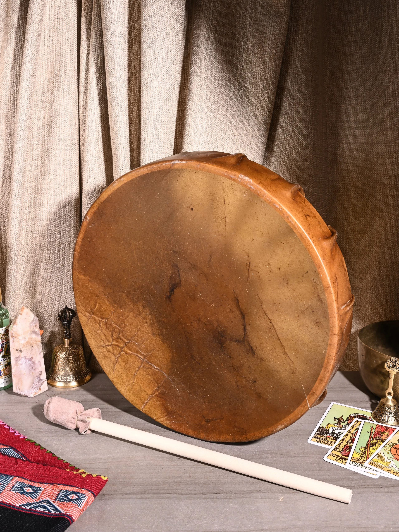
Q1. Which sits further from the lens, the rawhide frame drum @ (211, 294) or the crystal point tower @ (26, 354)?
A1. the crystal point tower

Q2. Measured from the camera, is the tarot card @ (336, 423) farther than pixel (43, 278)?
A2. no

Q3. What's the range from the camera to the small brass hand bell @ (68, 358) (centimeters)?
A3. 115.6 centimeters

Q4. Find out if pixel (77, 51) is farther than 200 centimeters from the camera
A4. no

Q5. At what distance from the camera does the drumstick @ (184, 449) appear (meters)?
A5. 0.954 meters

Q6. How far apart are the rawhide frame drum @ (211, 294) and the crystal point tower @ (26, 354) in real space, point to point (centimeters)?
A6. 36.0 centimeters

